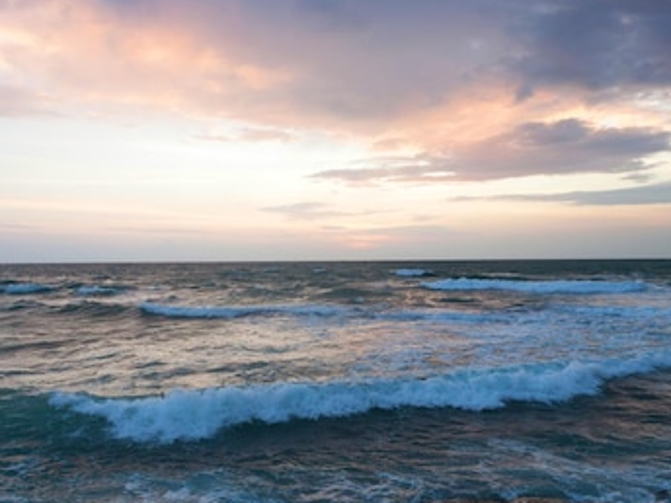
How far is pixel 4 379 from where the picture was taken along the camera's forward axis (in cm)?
1492

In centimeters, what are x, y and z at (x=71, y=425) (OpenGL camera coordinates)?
(-524, -347, -1120)

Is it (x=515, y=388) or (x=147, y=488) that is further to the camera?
(x=515, y=388)

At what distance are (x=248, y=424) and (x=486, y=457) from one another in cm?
462

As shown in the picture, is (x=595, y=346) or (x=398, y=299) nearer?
(x=595, y=346)

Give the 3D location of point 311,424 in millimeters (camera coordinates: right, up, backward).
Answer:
(-508, -3475, -11569)

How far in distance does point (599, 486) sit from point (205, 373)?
34.2 feet

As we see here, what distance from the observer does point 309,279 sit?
63.0m

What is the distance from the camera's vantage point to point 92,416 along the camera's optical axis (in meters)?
11.7

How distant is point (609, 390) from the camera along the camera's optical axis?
552 inches

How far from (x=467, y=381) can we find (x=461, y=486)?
18.7 ft

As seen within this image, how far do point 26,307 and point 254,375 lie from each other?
2531 centimetres

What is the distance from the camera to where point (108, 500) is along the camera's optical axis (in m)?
8.05

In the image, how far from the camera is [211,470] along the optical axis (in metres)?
9.25

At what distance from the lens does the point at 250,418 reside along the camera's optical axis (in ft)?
38.5

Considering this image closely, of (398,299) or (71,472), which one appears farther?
(398,299)

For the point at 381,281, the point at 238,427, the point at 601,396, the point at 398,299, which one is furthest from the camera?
the point at 381,281

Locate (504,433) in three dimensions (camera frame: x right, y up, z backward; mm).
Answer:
(3139, -3425, -10956)

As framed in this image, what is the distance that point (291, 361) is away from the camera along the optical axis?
683 inches

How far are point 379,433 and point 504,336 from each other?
41.5 feet

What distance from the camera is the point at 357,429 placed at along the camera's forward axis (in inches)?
441

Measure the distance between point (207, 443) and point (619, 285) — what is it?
4541 centimetres

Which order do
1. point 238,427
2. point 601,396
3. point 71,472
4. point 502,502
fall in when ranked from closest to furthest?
1. point 502,502
2. point 71,472
3. point 238,427
4. point 601,396
